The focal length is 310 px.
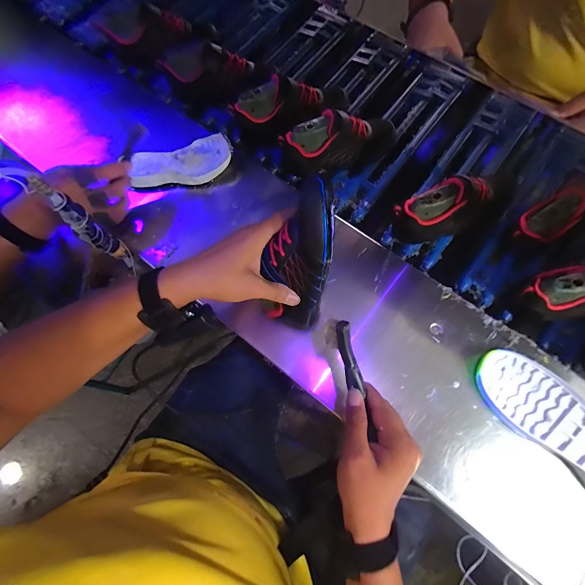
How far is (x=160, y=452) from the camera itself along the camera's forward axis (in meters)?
0.459

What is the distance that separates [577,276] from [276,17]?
2.483ft

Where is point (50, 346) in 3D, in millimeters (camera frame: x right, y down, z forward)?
(-234, 52, 308)

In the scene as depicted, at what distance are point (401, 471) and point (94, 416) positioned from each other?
1143 mm

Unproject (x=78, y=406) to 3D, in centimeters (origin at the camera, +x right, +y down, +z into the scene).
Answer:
(-72.4, 38.2, 108.1)

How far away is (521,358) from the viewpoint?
0.413 meters

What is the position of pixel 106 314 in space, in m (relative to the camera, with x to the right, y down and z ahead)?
(-0.187, 0.021, 0.317)

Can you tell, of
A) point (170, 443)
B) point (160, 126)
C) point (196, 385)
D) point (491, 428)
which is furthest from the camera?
point (160, 126)

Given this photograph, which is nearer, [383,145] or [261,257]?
[261,257]

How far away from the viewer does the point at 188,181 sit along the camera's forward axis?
508mm

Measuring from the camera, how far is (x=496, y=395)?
40.2 cm

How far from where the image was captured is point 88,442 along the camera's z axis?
1.093 metres

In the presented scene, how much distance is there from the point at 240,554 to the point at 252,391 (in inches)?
8.95

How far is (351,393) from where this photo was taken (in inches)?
13.11

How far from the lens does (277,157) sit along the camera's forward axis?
0.560 metres

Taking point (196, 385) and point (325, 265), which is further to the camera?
point (196, 385)

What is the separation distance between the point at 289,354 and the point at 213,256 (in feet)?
0.598

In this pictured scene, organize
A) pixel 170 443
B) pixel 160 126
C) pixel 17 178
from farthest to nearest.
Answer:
pixel 160 126, pixel 170 443, pixel 17 178

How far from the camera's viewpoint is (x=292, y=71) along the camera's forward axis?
62.3cm

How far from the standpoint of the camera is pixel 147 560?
0.251 metres

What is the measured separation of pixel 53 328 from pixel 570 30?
0.832m

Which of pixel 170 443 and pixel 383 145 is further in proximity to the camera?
pixel 383 145

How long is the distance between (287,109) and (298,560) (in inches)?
26.19
